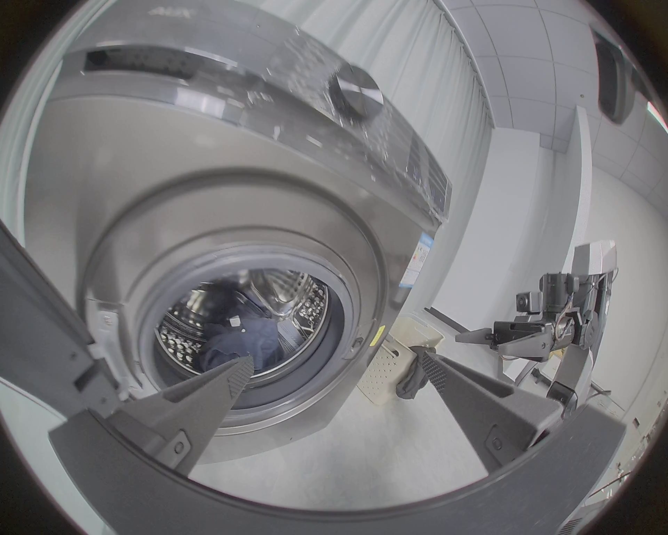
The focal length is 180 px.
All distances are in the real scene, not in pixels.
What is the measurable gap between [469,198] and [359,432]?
7.663 feet

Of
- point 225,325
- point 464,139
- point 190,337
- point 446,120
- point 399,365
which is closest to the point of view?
point 190,337

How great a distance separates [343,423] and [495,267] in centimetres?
223.8

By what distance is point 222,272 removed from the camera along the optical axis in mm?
149

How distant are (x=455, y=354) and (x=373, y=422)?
4.122 feet

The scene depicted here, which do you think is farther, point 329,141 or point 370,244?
point 370,244

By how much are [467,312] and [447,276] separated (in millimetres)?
533

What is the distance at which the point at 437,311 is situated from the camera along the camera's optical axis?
219.2 cm

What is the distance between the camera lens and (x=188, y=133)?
0.287 ft

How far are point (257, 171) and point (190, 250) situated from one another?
89 mm

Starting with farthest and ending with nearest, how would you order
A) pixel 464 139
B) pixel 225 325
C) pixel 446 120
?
pixel 464 139 > pixel 446 120 > pixel 225 325

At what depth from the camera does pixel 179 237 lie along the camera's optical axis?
0.401 feet

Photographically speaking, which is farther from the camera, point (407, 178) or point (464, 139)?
point (464, 139)

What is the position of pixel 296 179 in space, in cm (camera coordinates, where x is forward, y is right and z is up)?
(15.1, -3.3, 7.9)

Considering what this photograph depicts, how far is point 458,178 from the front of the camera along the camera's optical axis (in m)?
1.38

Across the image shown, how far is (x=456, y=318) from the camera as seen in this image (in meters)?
1.99

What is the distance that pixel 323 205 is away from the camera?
185 mm

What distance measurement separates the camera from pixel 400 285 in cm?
33.5

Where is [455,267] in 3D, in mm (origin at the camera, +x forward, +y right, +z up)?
(2053, 1562, -9)

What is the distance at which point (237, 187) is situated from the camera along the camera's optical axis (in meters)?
0.13

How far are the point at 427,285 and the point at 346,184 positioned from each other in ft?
6.79

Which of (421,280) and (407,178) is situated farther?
(421,280)

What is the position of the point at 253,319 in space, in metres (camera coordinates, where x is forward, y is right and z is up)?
(0.525, -0.250, -0.165)
